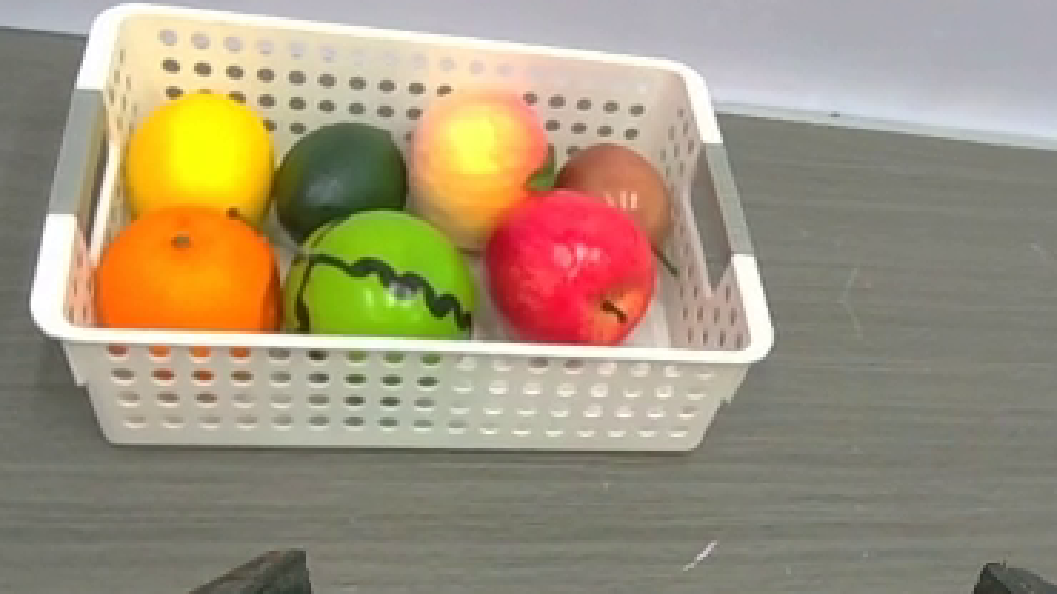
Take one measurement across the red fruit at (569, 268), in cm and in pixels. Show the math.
Actual size ~ 7.8 cm
Endpoints: (487, 268), (652, 268)
Size in the image = 652 - 487 = 165 px
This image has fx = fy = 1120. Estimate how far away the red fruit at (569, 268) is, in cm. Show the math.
Depth = focal length * actual size / size in the image = 1120 * 7.8 / 165 = 52.9 cm
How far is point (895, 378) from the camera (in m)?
0.61
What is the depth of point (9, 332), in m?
0.50
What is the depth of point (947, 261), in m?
0.68
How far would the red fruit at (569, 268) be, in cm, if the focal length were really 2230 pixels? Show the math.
Depth = focal length * actual size / size in the image = 2230 * 7.8 / 165 = 105.4 cm
